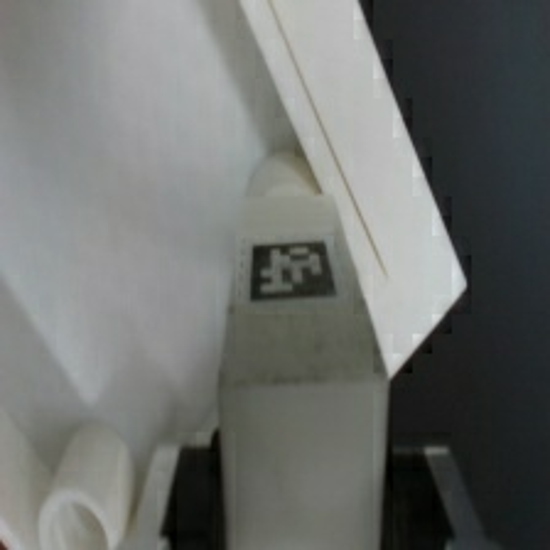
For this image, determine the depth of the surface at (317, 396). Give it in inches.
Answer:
2.6in.
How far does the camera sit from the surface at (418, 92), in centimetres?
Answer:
15.1cm.
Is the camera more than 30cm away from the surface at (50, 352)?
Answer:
No.
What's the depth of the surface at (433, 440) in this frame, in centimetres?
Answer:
18.8cm.
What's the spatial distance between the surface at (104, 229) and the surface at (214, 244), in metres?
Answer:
0.046m.
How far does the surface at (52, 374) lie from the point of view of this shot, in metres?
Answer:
0.178m.
